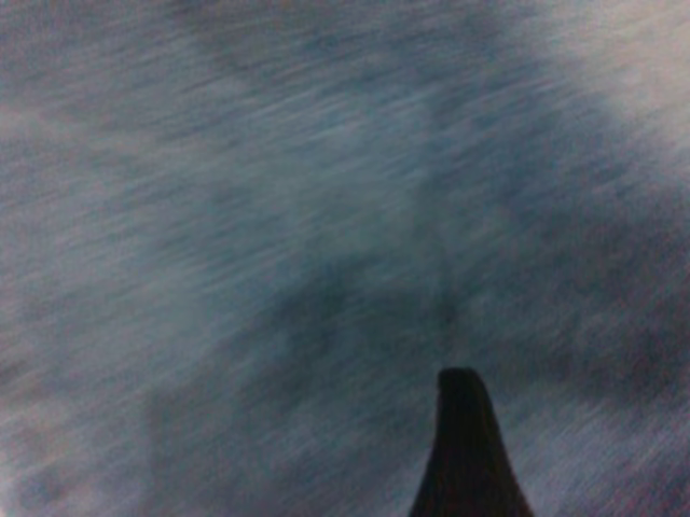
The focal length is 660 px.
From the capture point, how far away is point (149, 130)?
0.12 metres

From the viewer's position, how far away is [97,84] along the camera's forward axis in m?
0.12

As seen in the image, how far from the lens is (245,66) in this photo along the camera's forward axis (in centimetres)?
12.1

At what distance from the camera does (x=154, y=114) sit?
118mm

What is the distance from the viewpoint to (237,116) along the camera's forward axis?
12.0 cm

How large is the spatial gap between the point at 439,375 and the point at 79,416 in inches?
2.58

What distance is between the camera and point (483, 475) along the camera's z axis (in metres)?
0.09

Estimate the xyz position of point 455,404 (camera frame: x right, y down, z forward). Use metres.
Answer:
(0.017, 0.023, 0.109)

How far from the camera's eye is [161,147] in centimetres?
11.8

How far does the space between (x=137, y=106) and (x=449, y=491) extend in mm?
83

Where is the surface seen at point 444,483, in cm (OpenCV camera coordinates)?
(1.2, 2.9, 8.7)

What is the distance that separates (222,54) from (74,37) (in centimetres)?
2.5

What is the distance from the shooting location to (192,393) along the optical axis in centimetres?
11.9

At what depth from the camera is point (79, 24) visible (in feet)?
0.38

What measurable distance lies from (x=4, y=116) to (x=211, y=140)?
34 mm

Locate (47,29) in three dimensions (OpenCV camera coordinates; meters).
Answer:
(-0.052, -0.041, 0.114)
